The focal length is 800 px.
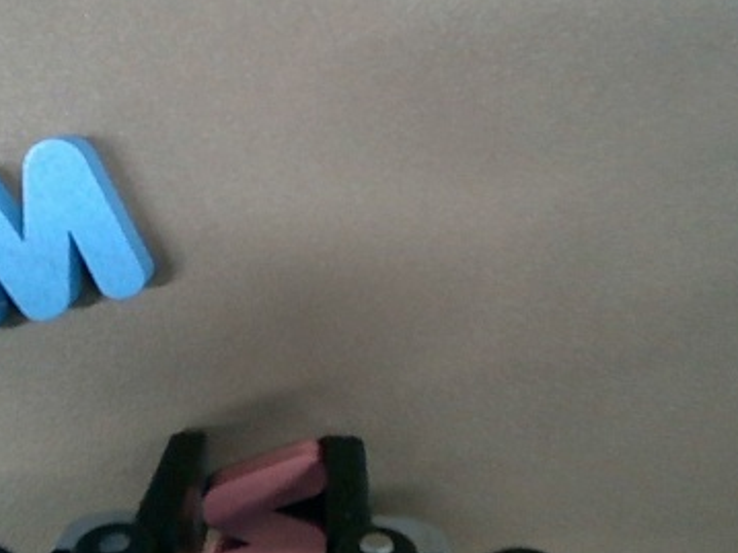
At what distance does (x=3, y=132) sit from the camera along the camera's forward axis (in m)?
0.14

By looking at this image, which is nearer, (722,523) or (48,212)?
(48,212)

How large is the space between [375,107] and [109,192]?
0.162 ft

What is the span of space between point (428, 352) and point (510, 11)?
64 millimetres

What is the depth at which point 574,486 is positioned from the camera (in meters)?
0.16

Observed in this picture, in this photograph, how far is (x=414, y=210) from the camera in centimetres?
14.6

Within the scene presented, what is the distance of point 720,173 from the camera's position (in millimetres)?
148

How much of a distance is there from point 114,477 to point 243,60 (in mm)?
84

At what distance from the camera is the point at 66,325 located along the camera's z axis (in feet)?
0.49

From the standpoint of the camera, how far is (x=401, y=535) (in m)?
0.12

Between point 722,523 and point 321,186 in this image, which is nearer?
point 321,186

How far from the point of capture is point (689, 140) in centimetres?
14.6

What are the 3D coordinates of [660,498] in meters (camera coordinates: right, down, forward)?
(0.056, 0.043, 0.162)

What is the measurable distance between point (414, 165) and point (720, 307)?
6.3 centimetres

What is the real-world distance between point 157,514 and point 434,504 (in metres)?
0.06

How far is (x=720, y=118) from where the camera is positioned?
0.14m

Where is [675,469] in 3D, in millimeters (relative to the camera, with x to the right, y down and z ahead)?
(59, 37, 161)

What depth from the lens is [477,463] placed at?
0.521 feet

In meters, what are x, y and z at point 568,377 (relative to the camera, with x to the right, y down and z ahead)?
(0.037, 0.019, 0.155)

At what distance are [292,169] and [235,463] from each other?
0.191 ft
